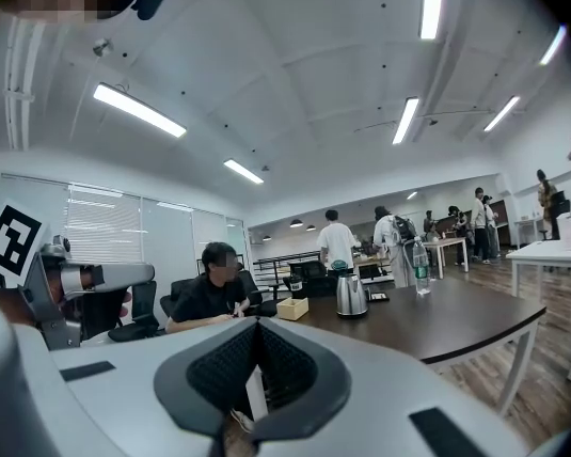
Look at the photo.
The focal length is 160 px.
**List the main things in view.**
A metal kettle, a clear plastic bottle, a small yellowish box, tables, office chairs and several people are in view.

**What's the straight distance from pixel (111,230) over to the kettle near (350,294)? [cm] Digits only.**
291

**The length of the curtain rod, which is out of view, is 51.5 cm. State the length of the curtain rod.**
The curtain rod is 51.5 cm long.

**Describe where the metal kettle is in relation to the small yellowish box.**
The metal kettle is next to the small yellowish box on the dark tabletop.

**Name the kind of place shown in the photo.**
A large indoor office or workshop

